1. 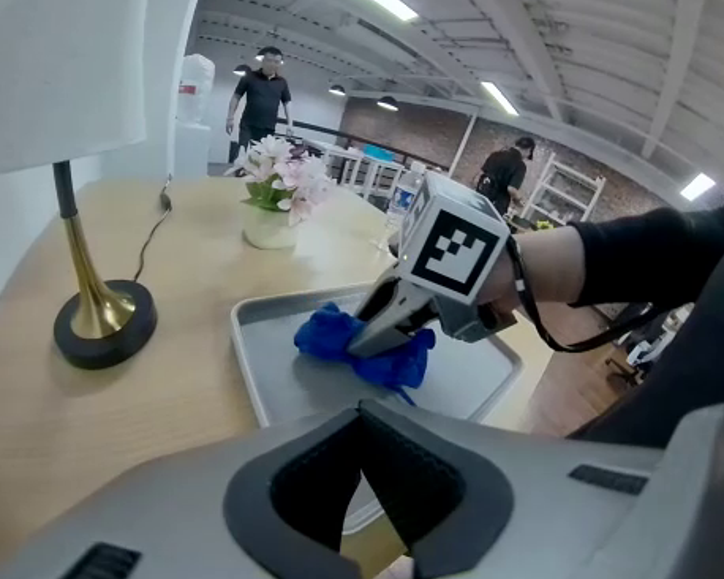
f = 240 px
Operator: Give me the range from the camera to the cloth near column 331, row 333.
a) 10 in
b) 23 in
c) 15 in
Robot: a
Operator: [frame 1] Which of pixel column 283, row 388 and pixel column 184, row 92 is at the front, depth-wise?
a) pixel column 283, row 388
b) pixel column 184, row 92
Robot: a
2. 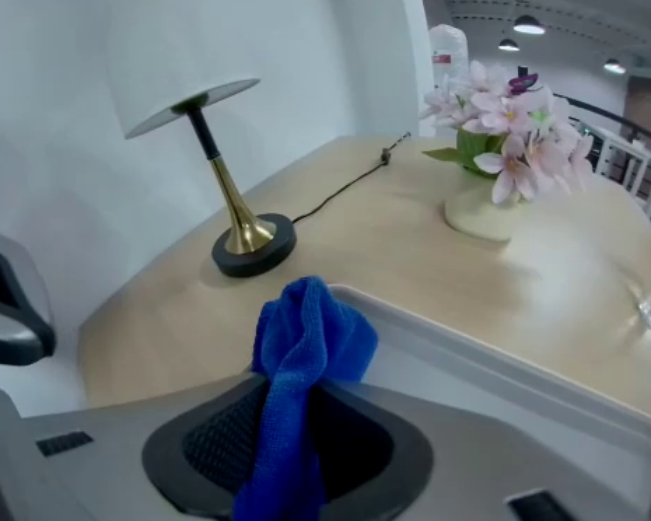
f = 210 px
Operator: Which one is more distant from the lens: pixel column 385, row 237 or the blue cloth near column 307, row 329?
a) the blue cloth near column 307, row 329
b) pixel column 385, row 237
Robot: b
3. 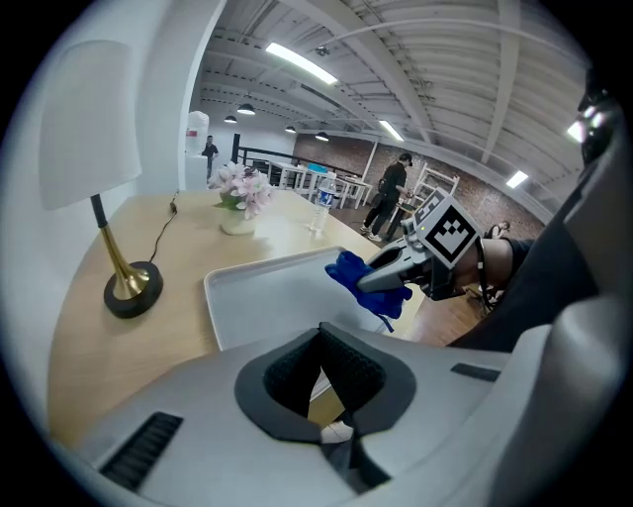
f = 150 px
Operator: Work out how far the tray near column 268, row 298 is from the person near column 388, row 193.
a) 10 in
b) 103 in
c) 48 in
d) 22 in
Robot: b
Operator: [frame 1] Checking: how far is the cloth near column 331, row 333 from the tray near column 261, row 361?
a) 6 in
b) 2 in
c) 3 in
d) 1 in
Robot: c
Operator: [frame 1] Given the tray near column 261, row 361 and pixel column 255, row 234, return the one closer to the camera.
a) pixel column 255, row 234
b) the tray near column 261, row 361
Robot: b
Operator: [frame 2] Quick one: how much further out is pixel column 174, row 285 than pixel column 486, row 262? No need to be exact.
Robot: 2 in
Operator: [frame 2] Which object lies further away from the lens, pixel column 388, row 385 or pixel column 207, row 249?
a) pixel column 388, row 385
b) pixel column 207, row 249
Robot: b
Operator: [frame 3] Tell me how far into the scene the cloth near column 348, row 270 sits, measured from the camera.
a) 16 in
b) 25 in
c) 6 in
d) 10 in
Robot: d
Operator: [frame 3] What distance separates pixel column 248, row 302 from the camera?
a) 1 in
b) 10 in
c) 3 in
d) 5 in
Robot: b
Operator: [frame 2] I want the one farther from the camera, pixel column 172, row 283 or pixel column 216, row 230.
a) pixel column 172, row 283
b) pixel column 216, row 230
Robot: b
